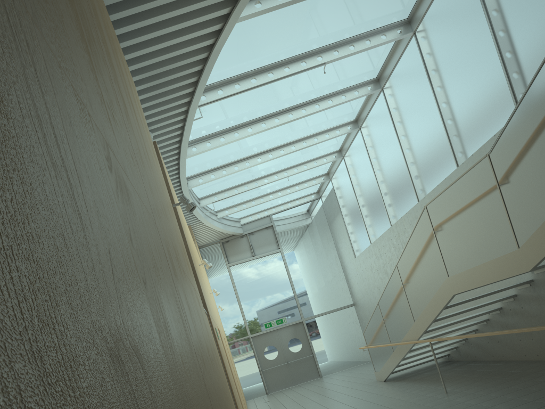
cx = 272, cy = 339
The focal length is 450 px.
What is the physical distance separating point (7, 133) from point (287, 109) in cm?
991

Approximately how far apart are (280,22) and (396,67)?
10.5 feet

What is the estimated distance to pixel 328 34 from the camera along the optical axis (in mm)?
7320

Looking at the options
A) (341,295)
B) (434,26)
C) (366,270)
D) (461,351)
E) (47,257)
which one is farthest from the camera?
(341,295)

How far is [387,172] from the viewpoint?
10495 millimetres

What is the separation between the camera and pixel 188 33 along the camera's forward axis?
17.6 ft

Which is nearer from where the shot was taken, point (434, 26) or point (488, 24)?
point (488, 24)

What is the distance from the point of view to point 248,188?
12670 mm

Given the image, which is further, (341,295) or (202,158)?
(341,295)

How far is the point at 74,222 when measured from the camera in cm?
61

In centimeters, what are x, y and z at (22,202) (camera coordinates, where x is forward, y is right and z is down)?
(44, -25, -13)

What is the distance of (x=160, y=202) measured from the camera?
104 inches

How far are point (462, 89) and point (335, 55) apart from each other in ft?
7.27

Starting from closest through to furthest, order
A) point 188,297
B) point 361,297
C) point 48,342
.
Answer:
point 48,342
point 188,297
point 361,297

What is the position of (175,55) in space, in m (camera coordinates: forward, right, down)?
(5.65, -1.21, -3.55)

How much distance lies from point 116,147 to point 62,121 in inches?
26.1

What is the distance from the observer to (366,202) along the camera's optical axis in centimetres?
1222

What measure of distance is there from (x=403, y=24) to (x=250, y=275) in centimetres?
927

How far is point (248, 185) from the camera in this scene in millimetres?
12675

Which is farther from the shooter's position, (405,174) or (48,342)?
(405,174)

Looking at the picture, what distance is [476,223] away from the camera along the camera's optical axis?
5.09 metres

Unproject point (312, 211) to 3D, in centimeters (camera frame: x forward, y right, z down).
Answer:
(1628, 145, -461)

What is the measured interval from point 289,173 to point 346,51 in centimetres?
512
